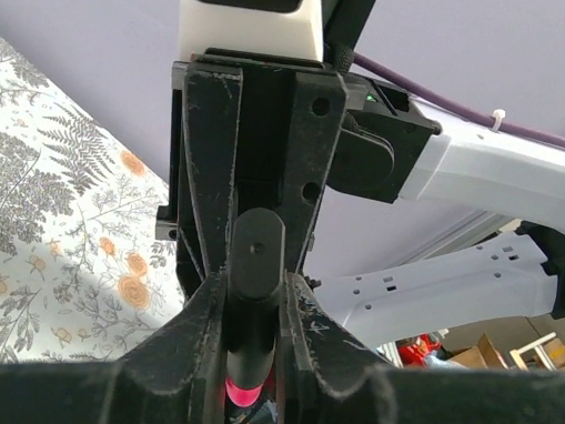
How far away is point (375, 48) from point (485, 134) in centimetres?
33.2

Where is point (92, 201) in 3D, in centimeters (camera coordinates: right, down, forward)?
(-20.8, -1.1, 51.5)

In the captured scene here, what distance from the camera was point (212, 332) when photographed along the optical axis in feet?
0.304

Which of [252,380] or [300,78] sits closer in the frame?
[252,380]

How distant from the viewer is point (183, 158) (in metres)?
0.200

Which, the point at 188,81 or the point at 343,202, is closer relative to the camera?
the point at 188,81

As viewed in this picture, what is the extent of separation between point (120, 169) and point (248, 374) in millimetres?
518

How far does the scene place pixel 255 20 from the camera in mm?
185

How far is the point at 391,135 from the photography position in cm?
28.7

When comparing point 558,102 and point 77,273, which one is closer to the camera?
point 77,273

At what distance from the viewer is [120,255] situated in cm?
49.6

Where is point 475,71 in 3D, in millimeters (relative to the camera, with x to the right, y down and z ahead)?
(252, -183, 634)

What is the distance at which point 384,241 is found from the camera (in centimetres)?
78.5

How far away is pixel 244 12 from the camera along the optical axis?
7.19 inches

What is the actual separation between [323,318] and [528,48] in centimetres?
64.7

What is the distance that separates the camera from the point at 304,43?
19.1 cm

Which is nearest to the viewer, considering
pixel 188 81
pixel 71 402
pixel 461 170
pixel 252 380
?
pixel 71 402

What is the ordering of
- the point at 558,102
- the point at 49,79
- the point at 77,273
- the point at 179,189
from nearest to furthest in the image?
the point at 179,189, the point at 77,273, the point at 49,79, the point at 558,102

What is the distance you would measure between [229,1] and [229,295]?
0.118 metres

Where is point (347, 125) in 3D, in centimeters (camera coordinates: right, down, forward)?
(3.7, -4.9, 27.4)

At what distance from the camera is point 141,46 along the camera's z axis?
1.978ft

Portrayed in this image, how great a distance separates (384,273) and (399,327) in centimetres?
4.8

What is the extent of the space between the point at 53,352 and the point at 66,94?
1.197 ft
